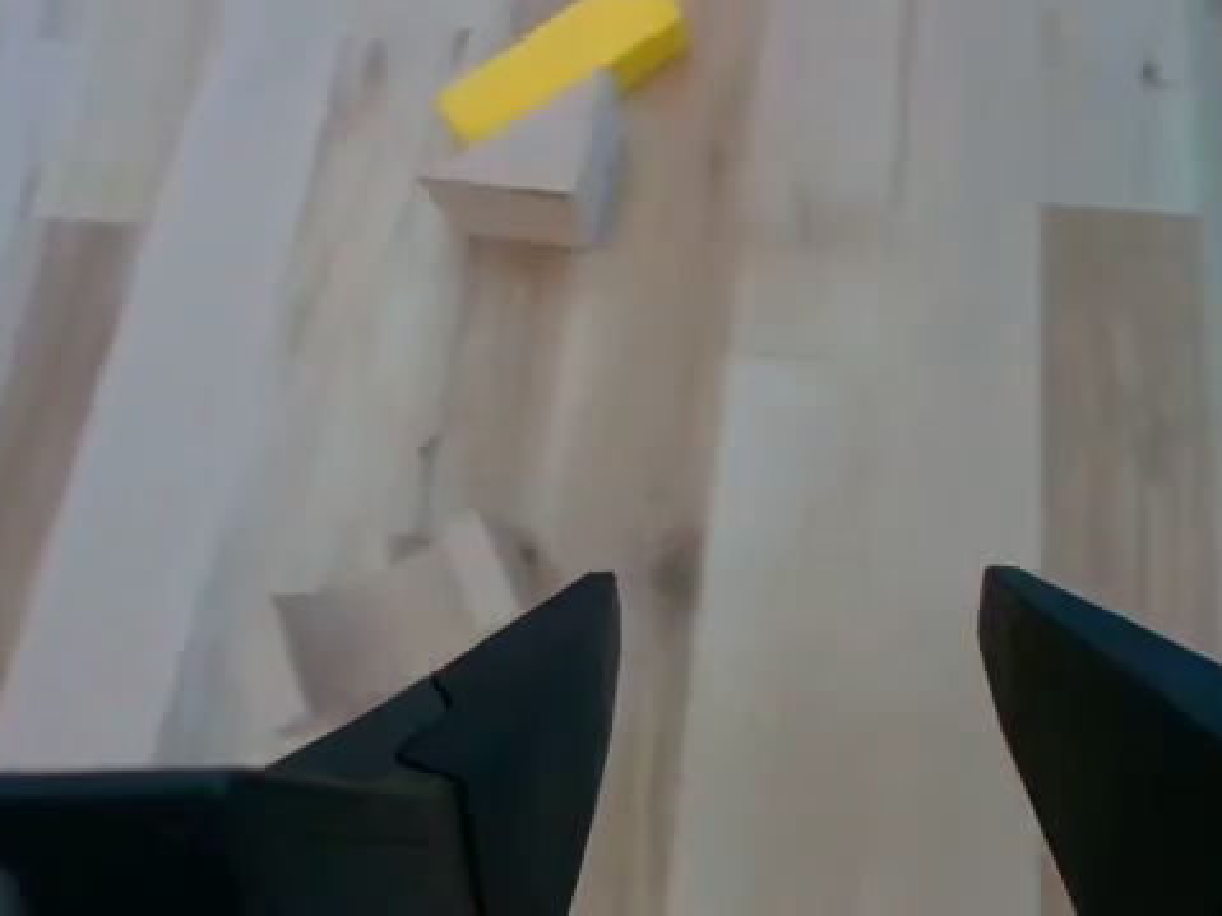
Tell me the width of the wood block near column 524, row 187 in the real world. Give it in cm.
3.7 cm
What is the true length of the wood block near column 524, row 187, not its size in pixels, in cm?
5.2 cm
